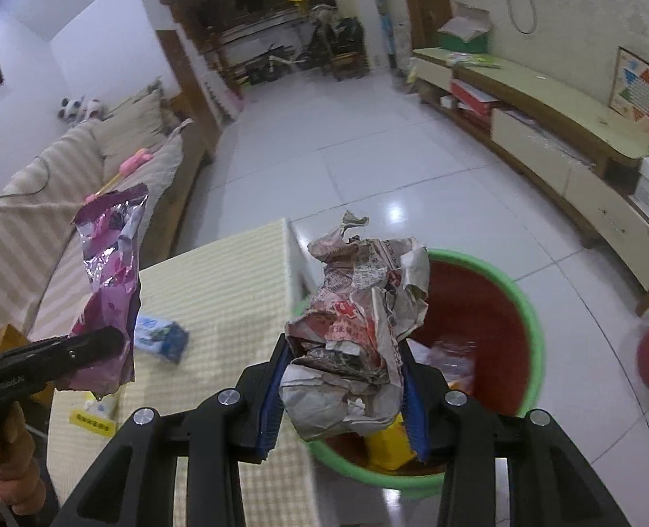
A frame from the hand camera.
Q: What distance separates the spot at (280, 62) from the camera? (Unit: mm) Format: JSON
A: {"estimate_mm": 3504}
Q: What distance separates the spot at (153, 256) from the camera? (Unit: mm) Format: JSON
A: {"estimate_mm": 918}
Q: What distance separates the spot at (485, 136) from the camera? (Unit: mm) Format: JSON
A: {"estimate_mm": 1174}
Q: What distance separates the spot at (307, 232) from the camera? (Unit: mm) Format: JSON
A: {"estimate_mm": 1123}
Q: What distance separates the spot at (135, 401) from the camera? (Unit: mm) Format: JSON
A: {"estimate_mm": 306}
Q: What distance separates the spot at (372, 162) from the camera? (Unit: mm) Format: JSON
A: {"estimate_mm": 1351}
